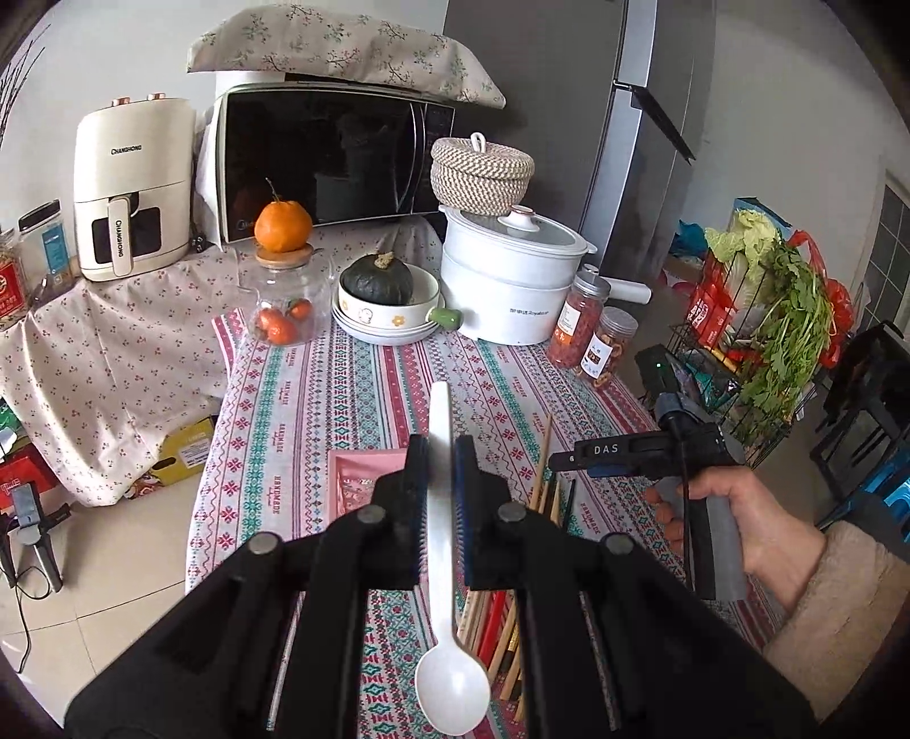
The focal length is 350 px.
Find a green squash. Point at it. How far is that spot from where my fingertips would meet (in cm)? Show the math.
Where the fingertips would meet: pixel (438, 449), depth ~ 13.1 cm
Green squash: pixel (377, 278), depth ~ 46.3 cm
Forward = object depth - fingertip depth = 46.3 - 13.1 = 33.2 cm
Right of the fingertips ~ -8.4 cm
Down from the fingertips ~ -14.3 cm
Straight-line distance = sqrt(forward**2 + right**2 + down**2) = sqrt(33.2**2 + (-8.4)**2 + (-14.3)**2) = 37.1 cm
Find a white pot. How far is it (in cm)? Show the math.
Pixel: (500, 311)
Edges: (442, 290), (556, 321)
Apparent span = sqrt((556 - 442)**2 + (321 - 290)**2) = 118 px
Actual span ~ 18.6 cm
Distance = focal length * actual span / apparent span = 350 * 18.6 / 118 = 55.2 cm
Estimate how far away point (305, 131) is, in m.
0.43
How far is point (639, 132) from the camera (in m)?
0.49
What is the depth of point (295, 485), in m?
0.30
